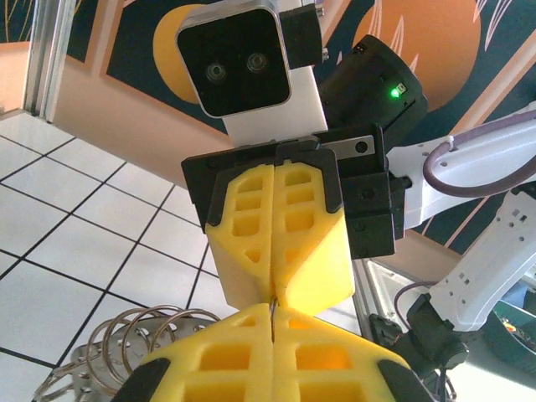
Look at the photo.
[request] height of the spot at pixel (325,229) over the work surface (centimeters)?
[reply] Measured up from the work surface, the spot at pixel (325,229) is at 30.6 centimetres.
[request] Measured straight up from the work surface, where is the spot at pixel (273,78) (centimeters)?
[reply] Relative to the work surface, the height of the spot at pixel (273,78) is 33.0 centimetres.
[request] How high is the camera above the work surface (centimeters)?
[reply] The lens's height over the work surface is 35.2 centimetres.
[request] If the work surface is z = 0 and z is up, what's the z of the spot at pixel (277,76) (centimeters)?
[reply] Measured up from the work surface, the spot at pixel (277,76) is at 33.1 centimetres.
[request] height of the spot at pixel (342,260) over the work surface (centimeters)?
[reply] The spot at pixel (342,260) is 29.8 centimetres above the work surface.
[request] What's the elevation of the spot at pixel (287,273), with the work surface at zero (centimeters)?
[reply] Relative to the work surface, the height of the spot at pixel (287,273) is 29.6 centimetres.
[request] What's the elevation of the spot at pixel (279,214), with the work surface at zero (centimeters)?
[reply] The spot at pixel (279,214) is 29.8 centimetres above the work surface.
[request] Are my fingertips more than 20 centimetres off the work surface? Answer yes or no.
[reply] yes
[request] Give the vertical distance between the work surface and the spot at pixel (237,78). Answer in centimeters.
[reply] Relative to the work surface, the height of the spot at pixel (237,78) is 32.3 centimetres.
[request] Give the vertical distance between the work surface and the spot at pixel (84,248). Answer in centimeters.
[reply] Relative to the work surface, the height of the spot at pixel (84,248) is 0.0 centimetres.
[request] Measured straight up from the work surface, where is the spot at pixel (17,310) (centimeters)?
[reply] Relative to the work surface, the height of the spot at pixel (17,310) is 0.0 centimetres.
